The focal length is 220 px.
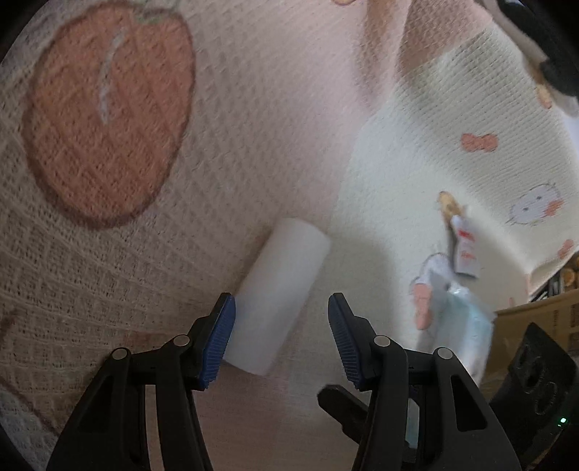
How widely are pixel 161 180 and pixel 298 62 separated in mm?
117

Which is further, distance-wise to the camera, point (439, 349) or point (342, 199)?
point (342, 199)

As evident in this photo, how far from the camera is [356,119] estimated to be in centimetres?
20.7

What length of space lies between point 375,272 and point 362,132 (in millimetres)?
155

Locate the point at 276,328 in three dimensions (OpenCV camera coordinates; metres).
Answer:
(-0.005, 0.052, 0.125)

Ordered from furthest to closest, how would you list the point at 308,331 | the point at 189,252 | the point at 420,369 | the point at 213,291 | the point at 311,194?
the point at 311,194 → the point at 308,331 → the point at 213,291 → the point at 189,252 → the point at 420,369

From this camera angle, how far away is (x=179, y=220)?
86 millimetres

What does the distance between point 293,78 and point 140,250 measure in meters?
0.132

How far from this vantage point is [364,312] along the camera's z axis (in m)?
0.179

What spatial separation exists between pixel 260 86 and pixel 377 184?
0.553 feet

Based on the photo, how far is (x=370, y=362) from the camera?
0.068 metres

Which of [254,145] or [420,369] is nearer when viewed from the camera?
[420,369]

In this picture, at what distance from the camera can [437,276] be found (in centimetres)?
20.6

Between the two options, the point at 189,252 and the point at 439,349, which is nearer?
the point at 439,349

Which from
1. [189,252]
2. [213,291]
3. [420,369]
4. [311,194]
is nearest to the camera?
[420,369]

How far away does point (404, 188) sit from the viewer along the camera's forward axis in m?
0.228

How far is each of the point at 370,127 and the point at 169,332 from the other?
10.62 inches

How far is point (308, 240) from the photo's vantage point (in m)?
0.143

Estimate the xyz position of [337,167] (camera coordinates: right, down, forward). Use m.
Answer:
(0.051, -0.072, 0.204)

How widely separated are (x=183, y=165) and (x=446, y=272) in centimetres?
27.4

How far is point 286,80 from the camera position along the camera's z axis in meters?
0.111

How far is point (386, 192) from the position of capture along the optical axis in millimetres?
219

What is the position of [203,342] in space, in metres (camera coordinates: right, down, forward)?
(-0.031, 0.039, 0.076)
